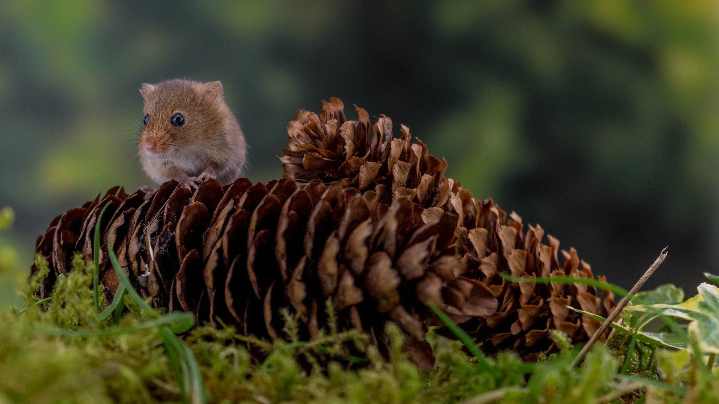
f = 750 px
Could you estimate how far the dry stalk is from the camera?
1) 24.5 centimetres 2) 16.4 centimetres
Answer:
1) 24.5 centimetres
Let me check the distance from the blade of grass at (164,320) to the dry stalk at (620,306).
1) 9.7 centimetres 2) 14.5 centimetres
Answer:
2) 14.5 centimetres
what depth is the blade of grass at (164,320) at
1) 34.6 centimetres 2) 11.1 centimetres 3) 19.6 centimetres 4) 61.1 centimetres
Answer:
3) 19.6 centimetres
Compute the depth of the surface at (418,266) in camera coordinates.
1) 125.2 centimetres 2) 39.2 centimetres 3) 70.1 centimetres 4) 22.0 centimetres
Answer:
4) 22.0 centimetres
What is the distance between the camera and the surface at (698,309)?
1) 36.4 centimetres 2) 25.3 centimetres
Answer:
2) 25.3 centimetres
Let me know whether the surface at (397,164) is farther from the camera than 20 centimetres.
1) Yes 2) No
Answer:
1) Yes
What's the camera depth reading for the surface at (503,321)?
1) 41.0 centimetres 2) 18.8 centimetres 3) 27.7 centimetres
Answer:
3) 27.7 centimetres
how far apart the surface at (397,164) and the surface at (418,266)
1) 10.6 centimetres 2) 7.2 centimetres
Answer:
2) 7.2 centimetres
